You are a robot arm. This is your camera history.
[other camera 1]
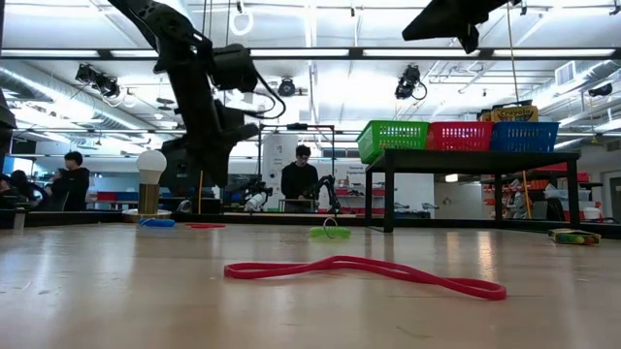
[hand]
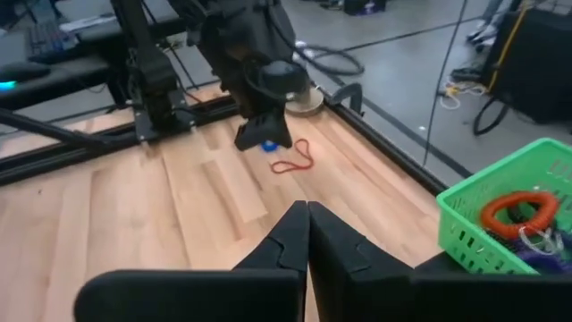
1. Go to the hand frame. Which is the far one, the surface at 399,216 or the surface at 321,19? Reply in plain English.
The farther one is the surface at 321,19.
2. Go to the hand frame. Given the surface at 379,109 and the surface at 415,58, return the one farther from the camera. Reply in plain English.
It's the surface at 415,58.
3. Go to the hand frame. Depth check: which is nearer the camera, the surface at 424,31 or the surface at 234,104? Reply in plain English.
The surface at 234,104 is nearer.
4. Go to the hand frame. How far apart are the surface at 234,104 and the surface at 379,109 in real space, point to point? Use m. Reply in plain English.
About 1.73 m.
